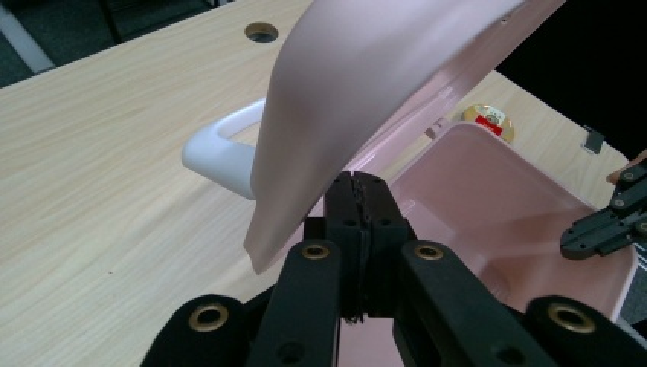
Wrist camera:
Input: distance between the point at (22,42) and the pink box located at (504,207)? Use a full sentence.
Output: The 3D distance between the point at (22,42) and the pink box located at (504,207) comes to 160.9 cm.
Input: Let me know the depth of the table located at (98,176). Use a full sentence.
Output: As far as I can tell, the table located at (98,176) is 33.1 cm from the camera.
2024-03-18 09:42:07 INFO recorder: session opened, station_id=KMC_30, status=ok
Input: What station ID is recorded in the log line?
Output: KMC_30
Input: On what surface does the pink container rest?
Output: The pink container rests on the light wood-grain table.
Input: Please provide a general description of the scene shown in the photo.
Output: A pink container with its lid raised stands on a light wood-grain table. Black gripper fingers extend into the view from the bottom edge, and another black gripper is visible at the right. A small round item with a red and yellowish appearance lies on the table behind the container.
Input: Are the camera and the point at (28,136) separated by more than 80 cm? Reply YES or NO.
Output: NO
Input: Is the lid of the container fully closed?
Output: No, it is raised.
